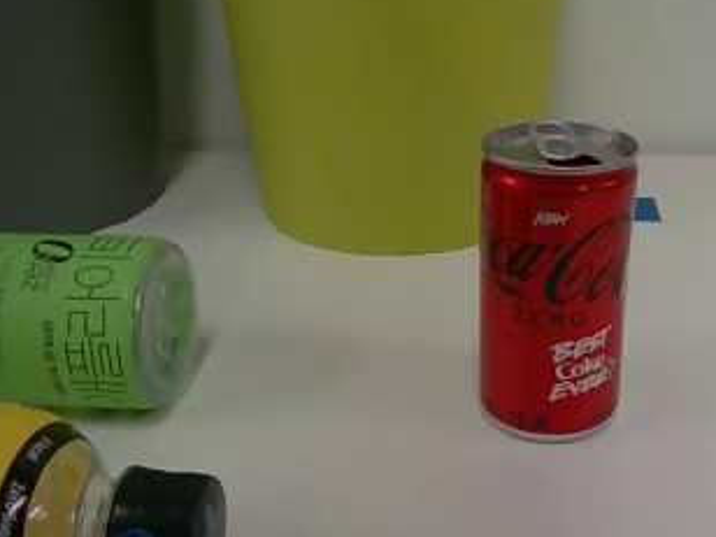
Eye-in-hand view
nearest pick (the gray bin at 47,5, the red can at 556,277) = red can
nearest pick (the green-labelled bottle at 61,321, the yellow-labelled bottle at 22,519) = yellow-labelled bottle
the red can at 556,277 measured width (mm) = 50
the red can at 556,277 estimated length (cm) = 11
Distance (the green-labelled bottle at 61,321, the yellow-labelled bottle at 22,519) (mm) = 104
